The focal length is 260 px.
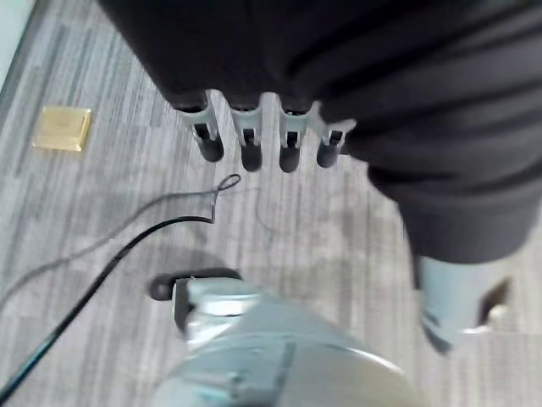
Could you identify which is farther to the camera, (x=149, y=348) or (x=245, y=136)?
(x=149, y=348)

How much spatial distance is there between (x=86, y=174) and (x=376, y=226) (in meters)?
0.69

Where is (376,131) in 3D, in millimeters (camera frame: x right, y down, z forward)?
(28, -25, 77)

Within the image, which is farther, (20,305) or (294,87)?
(20,305)

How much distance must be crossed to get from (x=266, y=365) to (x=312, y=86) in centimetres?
24.3

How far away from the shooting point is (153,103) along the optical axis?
0.65 meters

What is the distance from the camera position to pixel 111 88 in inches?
25.57

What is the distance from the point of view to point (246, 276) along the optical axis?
60.0 cm

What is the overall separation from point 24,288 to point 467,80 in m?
0.77

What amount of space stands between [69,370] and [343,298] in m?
0.59

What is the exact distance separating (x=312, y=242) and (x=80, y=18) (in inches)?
33.11

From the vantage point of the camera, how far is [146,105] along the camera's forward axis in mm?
651

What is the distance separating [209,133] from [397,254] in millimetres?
611

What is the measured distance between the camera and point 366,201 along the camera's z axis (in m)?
0.66

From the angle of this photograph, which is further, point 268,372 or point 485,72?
point 268,372

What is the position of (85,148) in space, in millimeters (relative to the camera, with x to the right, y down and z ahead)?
(-444, -163, 617)

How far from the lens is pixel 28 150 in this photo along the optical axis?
1.976 feet

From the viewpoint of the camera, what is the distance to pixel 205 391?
22.4 cm

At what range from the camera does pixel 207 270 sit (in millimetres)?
590

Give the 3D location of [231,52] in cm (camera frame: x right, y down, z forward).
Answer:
(-1.2, -4.4, 7.1)

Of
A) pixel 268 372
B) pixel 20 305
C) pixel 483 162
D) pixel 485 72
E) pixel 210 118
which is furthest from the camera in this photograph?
pixel 20 305

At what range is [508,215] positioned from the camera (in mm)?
91

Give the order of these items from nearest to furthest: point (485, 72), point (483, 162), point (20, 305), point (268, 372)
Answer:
point (485, 72) < point (483, 162) < point (268, 372) < point (20, 305)
